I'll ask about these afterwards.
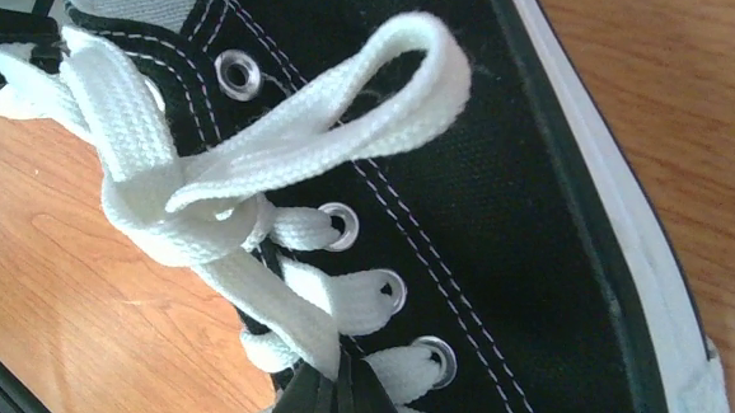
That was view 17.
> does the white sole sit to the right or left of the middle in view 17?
right
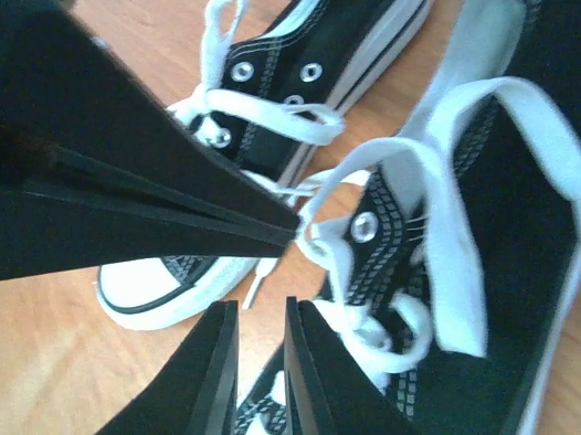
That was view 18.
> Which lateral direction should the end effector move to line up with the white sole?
right
